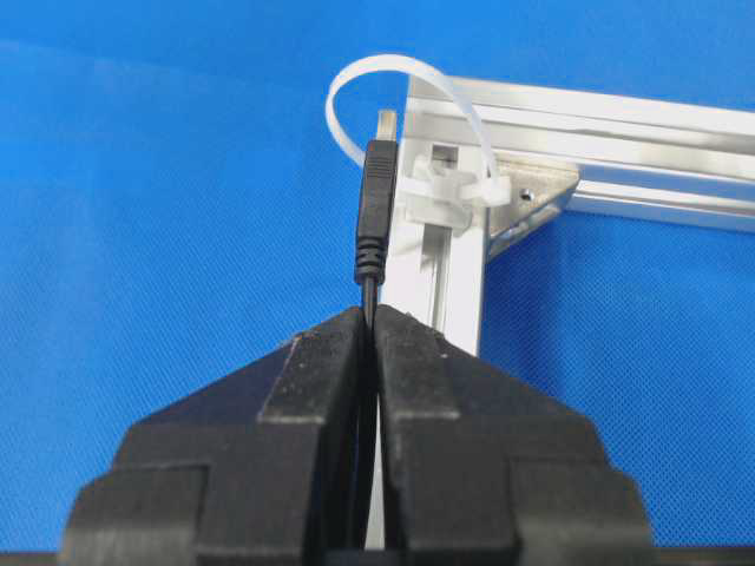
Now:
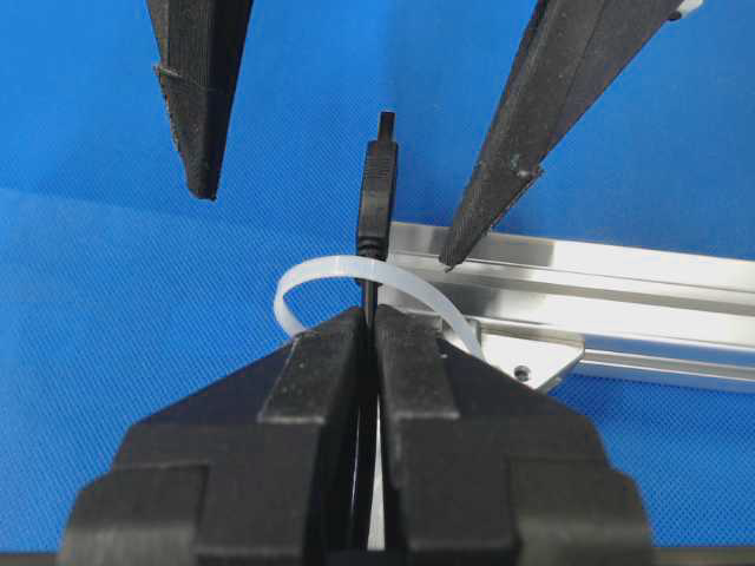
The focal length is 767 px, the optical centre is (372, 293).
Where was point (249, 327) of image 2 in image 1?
[291, 168]
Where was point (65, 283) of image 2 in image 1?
[131, 130]
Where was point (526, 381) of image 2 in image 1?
[529, 202]
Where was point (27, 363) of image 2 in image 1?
[102, 193]
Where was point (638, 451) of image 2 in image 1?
[624, 273]
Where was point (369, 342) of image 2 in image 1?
on the gripper
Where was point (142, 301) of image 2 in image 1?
[198, 145]
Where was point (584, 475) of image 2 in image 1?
on the gripper
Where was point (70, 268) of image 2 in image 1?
[135, 118]
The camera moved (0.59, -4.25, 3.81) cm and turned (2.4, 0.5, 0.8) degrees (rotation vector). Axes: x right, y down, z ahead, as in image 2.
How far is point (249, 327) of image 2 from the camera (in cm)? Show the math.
Same point in image 1: (291, 168)
Lens distortion: small
With the camera's turn undone = (291, 168) rotated by (-2.4, -0.5, -0.8) degrees = (283, 202)
Shift in y = 202 − 327 = -125 px
Pixels from centre = 202 − 293 = -91 px
Depth = (focal length × move down − pixels from centre × move ahead) / shift = (767 × (-4.25) − (-91) × 3.81) / (-125) = (-3259.75 − (-346.71)) / (-125) = -2913.04 / (-125) = 23.3 cm
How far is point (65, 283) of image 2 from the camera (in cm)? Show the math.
Same point in image 1: (131, 130)
Lens distortion: small
With the camera's turn undone = (131, 130) rotated by (-2.4, -0.5, -0.8) degrees = (124, 166)
Shift in y = 166 − 283 = -117 px
Pixels from centre = 166 − 293 = -127 px
Depth = (focal length × move down − pixels from centre × move ahead) / shift = (767 × (-4.25) − (-127) × 3.81) / (-117) = (-3259.75 − (-483.87)) / (-117) = -2775.88 / (-117) = 23.7 cm
